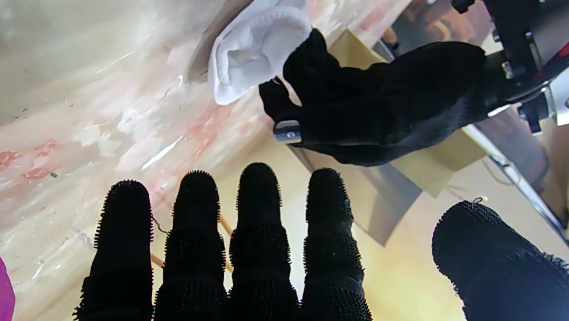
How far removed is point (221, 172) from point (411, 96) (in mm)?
431

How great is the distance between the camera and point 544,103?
0.181 m

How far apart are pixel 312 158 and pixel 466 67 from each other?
605mm

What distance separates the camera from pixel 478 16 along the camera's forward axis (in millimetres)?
1777

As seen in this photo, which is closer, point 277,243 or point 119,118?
point 277,243

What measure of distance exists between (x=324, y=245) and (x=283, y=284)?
0.018m

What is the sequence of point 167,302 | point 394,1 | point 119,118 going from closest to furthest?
point 167,302
point 119,118
point 394,1

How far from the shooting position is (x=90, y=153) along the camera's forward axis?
17.5cm

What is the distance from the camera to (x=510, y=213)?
1051 millimetres

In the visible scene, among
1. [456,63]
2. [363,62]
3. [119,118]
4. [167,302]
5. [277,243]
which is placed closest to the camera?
[167,302]

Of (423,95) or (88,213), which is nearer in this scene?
(423,95)

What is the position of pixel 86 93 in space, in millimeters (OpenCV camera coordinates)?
(-89, -30, 135)

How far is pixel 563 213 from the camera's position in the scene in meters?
1.406

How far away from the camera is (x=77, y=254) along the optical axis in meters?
0.288

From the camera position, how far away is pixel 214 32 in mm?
183

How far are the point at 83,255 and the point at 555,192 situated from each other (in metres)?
1.786

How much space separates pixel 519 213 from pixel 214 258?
125.1 cm

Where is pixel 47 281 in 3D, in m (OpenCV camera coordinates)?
(-0.220, 0.112, 0.277)

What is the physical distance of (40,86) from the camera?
11.2 centimetres

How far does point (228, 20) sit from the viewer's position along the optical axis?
0.185m

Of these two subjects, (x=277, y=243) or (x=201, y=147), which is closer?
(x=277, y=243)

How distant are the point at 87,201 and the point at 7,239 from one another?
0.053 metres

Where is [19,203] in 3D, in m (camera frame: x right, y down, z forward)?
(-0.139, 0.023, 0.156)
